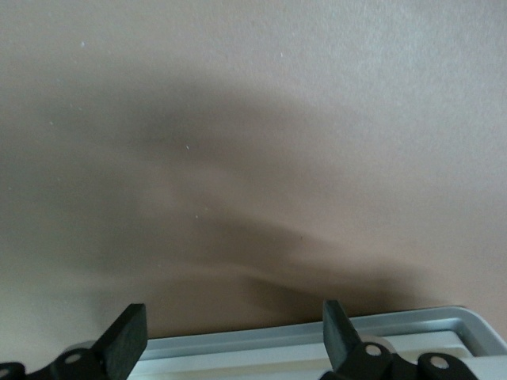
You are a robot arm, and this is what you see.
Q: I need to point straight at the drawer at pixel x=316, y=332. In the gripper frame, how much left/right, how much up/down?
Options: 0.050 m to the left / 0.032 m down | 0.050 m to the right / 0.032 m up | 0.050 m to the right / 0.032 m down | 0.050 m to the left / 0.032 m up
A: 0.050 m to the right / 0.032 m down
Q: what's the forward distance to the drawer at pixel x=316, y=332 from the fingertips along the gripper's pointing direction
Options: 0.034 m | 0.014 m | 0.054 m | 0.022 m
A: 0.034 m
